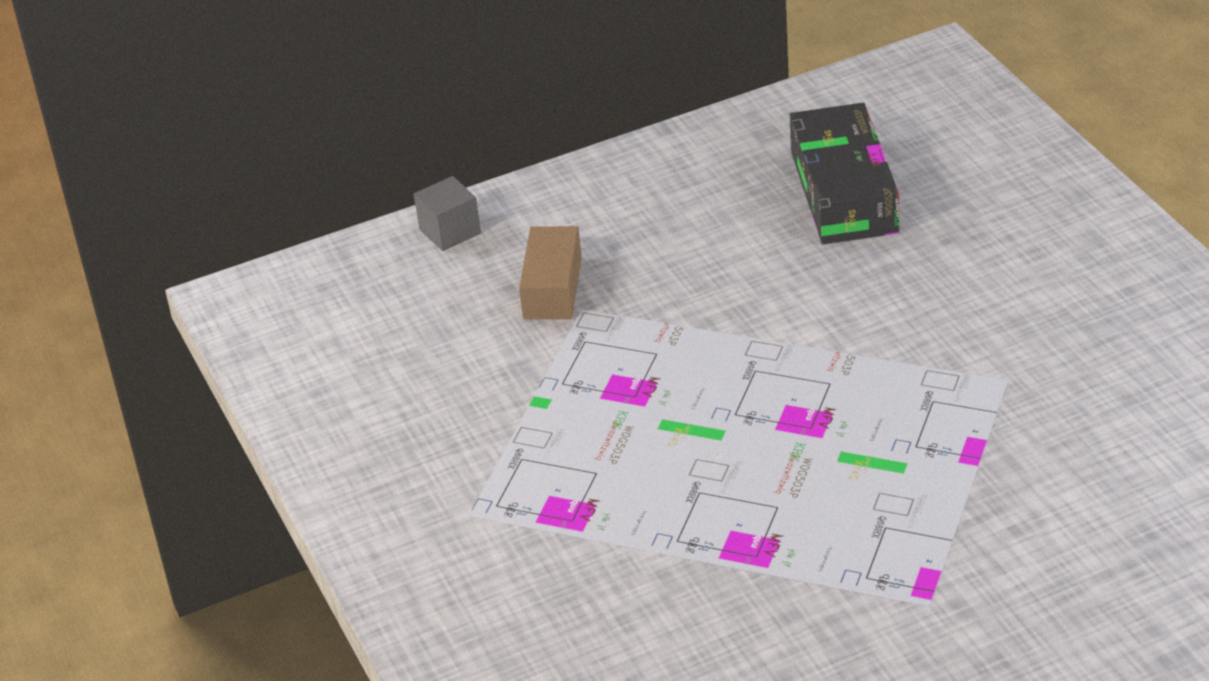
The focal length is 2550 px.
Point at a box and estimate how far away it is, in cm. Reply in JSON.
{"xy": [550, 272], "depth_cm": 173.9}
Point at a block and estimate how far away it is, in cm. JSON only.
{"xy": [447, 213], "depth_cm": 179.7}
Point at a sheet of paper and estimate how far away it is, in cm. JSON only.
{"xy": [748, 455], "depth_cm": 162.7}
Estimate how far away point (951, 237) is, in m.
1.781
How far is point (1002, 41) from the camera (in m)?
3.049
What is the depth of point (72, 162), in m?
2.080
